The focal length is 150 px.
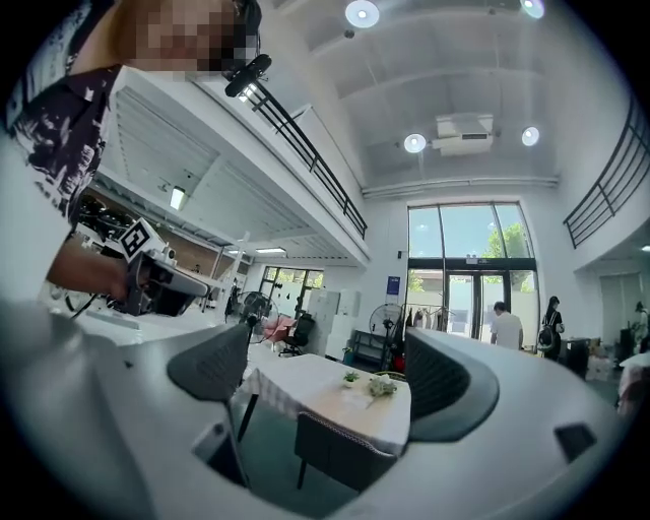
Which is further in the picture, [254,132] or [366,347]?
[366,347]

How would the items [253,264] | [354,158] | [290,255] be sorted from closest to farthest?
[354,158] < [290,255] < [253,264]

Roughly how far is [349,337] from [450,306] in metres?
2.520

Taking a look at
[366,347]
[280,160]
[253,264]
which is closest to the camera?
[280,160]

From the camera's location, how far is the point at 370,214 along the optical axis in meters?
4.688

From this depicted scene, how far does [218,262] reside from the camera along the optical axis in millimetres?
1687

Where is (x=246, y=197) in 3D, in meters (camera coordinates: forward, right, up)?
(2.460, -1.371, 0.998)

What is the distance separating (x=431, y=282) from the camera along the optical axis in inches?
131.17

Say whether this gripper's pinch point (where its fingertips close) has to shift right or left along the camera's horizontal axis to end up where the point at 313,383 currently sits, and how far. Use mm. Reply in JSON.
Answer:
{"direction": "left", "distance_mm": 52}

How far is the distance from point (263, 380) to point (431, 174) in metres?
5.637

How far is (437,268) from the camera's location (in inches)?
131.30

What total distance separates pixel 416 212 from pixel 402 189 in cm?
86.1

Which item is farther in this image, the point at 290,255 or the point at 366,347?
the point at 290,255

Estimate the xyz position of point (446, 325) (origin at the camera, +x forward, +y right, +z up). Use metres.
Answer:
(2.451, 2.529, -1.483)

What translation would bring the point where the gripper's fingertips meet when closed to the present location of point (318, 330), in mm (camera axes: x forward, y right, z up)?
(3582, -118, -1948)

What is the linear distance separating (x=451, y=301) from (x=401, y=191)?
10.773 feet

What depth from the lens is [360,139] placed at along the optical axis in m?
3.839

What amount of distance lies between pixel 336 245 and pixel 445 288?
2.887 m

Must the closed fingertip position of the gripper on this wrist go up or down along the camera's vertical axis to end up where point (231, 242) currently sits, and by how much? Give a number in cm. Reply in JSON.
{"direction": "up", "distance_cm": 16.2}

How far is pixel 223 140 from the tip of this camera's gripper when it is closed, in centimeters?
185.7

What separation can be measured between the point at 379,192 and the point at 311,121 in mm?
2828

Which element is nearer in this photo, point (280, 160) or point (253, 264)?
point (280, 160)

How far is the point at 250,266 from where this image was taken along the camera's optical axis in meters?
6.462

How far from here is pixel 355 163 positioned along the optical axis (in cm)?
389.2

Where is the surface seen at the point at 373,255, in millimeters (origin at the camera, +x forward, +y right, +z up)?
(4154, 1406, -56)

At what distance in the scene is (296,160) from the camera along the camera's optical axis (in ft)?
5.800

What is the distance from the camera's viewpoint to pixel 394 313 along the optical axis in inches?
128.88
